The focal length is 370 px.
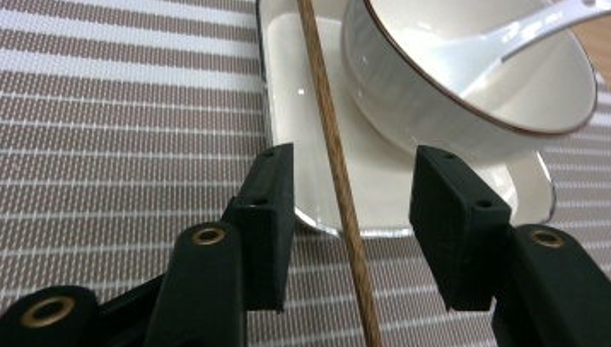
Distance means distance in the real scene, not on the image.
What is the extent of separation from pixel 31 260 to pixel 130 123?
0.200 ft

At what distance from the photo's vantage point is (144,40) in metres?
0.178

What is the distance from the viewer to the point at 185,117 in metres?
0.165

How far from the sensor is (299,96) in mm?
188

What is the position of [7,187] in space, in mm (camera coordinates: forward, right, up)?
(132, -104, -5)

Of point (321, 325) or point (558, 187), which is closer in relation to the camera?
point (321, 325)

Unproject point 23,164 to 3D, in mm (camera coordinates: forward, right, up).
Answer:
(137, -102, 3)

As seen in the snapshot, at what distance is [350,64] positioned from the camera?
152 millimetres

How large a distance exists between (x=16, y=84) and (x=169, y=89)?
0.188 ft

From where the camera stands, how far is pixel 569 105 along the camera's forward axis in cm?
15.6

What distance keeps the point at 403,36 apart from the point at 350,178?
81mm

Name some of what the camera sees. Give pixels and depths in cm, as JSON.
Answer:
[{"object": "white spoon", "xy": [512, 40], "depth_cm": 17.2}, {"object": "white rectangular plate", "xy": [386, 185], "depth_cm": 17.8}, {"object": "single wooden chopstick", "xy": [326, 113], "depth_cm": 17.4}, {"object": "striped placemat", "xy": [87, 130], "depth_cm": 14.9}, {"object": "white bowl", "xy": [403, 101], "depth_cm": 13.4}]

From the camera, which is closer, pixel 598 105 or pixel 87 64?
pixel 87 64

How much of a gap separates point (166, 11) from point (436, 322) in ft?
0.645

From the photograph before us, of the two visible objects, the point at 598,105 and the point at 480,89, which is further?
the point at 598,105

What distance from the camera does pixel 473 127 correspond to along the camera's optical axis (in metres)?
0.127

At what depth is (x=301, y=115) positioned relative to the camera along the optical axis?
18.2 cm

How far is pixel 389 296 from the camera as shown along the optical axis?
0.154m
